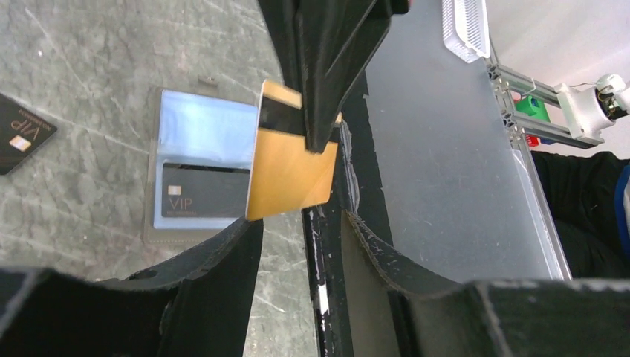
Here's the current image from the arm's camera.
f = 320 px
### Of the two, the gold card at (290, 175) and the table at (74, 59), which one is farther back?
table

### Of the two, the card holder at (200, 126) and the spot at pixel (536, 137), which one is farther back?
spot at pixel (536, 137)

### Of the two, the spot at pixel (334, 42) and the spot at pixel (235, 166), which one is farther back?
spot at pixel (235, 166)

### Of the two, the spot at pixel (429, 289) and the spot at pixel (254, 334), which one is farther back?
spot at pixel (254, 334)

